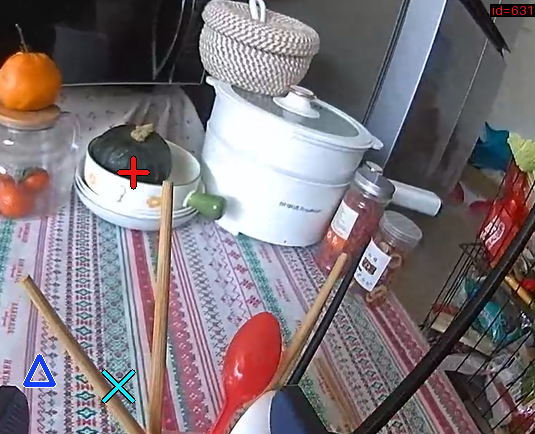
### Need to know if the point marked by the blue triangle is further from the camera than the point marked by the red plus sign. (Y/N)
N

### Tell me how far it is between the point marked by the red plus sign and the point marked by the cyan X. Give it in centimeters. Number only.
26.5

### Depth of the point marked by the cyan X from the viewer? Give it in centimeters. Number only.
34.0

